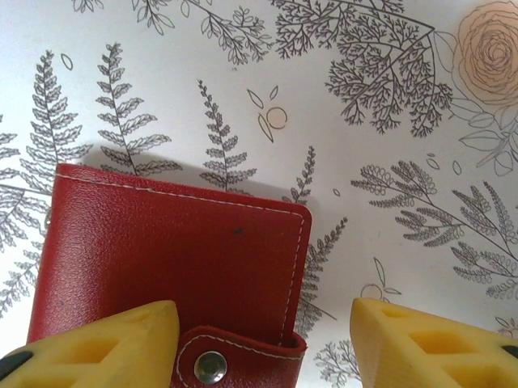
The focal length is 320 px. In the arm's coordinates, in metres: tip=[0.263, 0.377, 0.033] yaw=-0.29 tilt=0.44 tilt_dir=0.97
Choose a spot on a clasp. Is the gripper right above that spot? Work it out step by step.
Clasp: pixel (210, 369)
Going straight down, the gripper lands at: (264, 312)
Error right in the image ≈ -0.016 m
Error up in the image ≈ -0.012 m
Image right, in the arm's axes = (cos(yaw), sin(yaw)) = (cos(-0.29), sin(-0.29)) = (0.958, -0.286)
Image up, in the arm's axes = (-sin(yaw), cos(yaw)) = (0.286, 0.958)
Move = error right * image right + error up * image up = -0.016 * (0.958, -0.286) + (-0.012) * (0.286, 0.958) = (-0.019, -0.007) m
Goal = tip + move = (0.263, 0.377) + (-0.019, -0.007) = (0.244, 0.370) m
Length of the move = sqrt((-0.019)^2 + (-0.007)^2) = 0.02025 m
Lined up (within 0.02 m)? 0.02025 >= 0.02, so no
